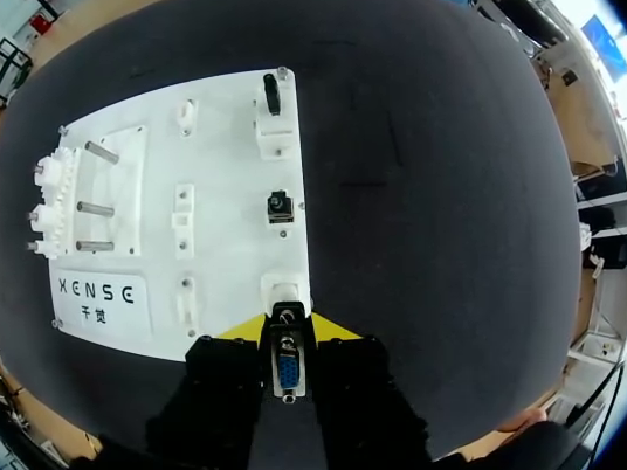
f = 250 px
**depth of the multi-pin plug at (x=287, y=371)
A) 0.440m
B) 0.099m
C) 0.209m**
B

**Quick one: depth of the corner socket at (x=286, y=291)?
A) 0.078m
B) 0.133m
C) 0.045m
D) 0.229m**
B

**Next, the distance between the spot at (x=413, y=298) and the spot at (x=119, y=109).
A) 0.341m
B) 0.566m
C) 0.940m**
A

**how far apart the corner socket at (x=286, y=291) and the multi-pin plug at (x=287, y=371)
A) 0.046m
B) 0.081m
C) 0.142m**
A

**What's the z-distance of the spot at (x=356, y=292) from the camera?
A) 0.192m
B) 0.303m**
A

